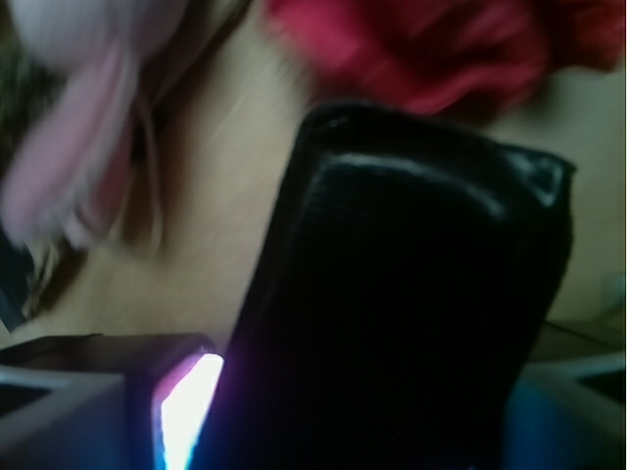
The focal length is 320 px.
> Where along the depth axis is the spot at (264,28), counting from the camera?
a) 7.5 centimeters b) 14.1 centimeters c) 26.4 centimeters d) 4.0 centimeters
a) 7.5 centimeters
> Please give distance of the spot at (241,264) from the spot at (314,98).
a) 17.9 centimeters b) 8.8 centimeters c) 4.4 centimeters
c) 4.4 centimeters
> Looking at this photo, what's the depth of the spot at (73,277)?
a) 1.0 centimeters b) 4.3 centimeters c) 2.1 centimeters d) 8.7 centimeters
d) 8.7 centimeters
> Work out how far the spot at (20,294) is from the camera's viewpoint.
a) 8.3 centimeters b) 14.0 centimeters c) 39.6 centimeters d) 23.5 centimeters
a) 8.3 centimeters
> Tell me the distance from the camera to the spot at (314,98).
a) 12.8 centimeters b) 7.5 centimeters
b) 7.5 centimeters
